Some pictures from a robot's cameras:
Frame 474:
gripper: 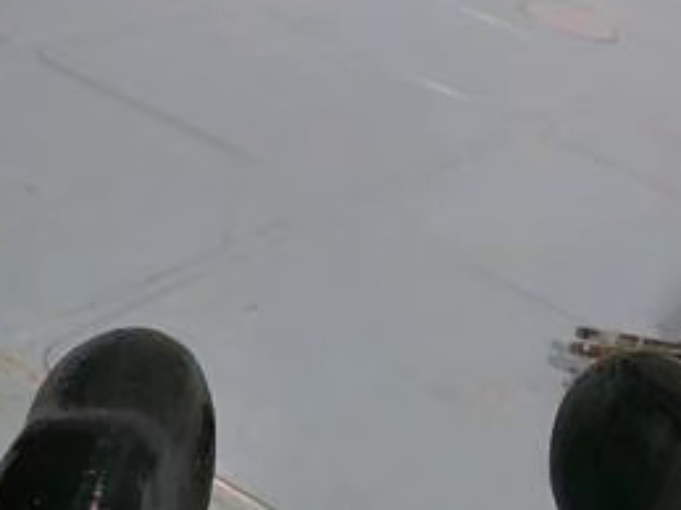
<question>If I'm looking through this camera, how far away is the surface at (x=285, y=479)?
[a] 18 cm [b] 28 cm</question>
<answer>[a] 18 cm</answer>
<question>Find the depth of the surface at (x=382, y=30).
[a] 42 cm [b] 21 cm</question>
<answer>[a] 42 cm</answer>
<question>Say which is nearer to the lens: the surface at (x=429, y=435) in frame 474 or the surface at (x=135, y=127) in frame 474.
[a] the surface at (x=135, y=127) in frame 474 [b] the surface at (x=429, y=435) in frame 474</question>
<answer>[b] the surface at (x=429, y=435) in frame 474</answer>
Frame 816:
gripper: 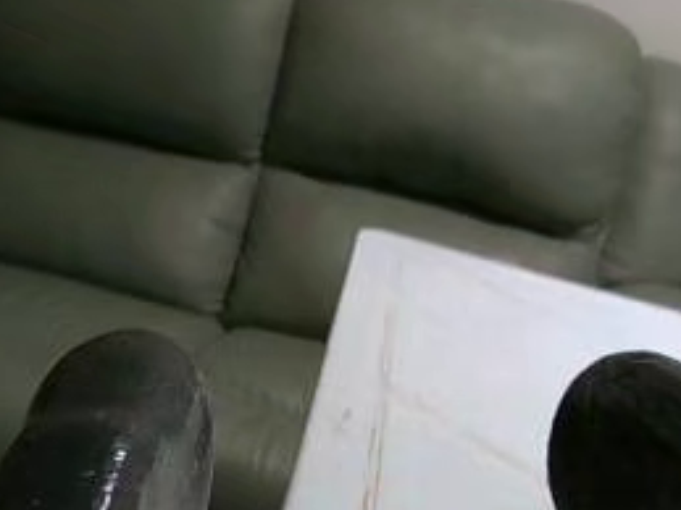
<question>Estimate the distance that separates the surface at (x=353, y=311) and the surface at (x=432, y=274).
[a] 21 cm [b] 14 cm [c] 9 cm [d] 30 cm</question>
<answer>[b] 14 cm</answer>
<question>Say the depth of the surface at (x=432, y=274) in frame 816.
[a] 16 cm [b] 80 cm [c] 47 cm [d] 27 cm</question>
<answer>[b] 80 cm</answer>
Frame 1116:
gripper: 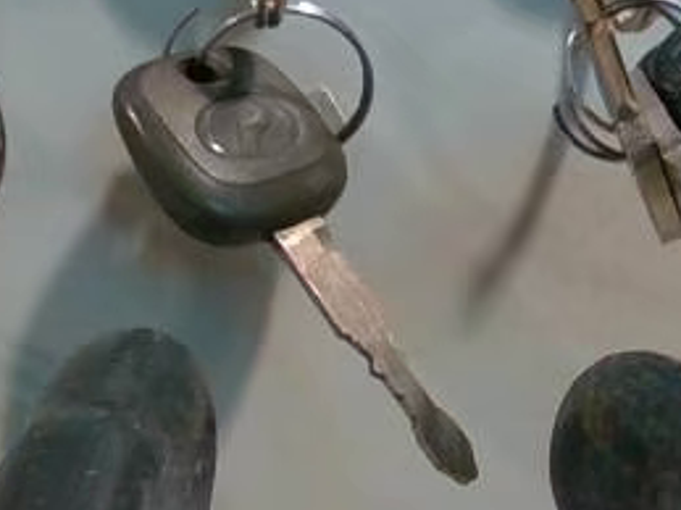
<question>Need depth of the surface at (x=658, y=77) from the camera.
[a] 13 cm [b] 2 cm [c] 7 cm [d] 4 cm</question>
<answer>[a] 13 cm</answer>
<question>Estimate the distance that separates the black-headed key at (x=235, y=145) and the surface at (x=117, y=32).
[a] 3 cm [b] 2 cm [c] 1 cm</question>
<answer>[a] 3 cm</answer>
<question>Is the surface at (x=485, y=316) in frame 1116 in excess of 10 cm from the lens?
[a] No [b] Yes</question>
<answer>[b] Yes</answer>
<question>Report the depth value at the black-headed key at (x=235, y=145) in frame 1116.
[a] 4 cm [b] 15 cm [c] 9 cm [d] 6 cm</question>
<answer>[b] 15 cm</answer>
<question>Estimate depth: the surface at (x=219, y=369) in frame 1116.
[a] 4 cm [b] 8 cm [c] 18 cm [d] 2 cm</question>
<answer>[c] 18 cm</answer>
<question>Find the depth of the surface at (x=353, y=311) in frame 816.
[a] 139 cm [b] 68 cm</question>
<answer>[b] 68 cm</answer>
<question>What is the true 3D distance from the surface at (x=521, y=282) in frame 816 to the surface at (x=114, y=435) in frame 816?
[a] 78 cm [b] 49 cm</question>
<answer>[a] 78 cm</answer>
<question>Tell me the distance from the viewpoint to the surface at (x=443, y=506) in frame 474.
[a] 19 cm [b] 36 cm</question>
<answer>[a] 19 cm</answer>
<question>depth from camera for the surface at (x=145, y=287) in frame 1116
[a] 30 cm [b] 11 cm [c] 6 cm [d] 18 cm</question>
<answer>[d] 18 cm</answer>
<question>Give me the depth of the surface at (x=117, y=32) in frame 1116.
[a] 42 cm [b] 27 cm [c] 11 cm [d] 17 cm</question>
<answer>[d] 17 cm</answer>
